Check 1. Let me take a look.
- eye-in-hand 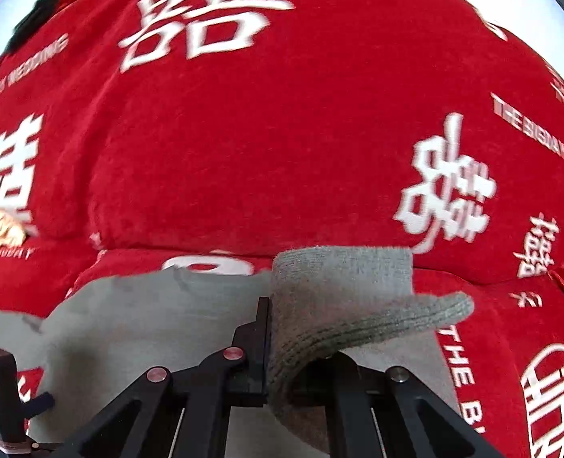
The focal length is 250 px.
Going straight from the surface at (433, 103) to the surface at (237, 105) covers twenty-five centimetres.
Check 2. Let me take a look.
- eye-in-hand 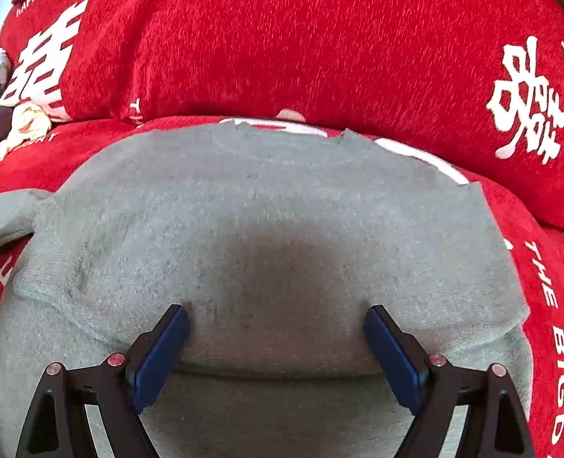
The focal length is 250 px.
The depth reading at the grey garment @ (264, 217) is sixteen centimetres.
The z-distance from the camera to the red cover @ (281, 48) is twenty-two centimetres.
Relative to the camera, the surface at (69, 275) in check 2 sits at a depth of eleven centimetres.
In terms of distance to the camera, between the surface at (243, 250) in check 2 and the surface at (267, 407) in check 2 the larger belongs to the surface at (243, 250) in check 2.
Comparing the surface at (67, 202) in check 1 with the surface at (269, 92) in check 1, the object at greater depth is the surface at (67, 202) in check 1.
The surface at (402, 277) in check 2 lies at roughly thirteen centimetres from the camera.
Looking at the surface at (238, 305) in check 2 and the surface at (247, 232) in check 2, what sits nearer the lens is the surface at (238, 305) in check 2.
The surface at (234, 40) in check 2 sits twenty-two centimetres from the camera.
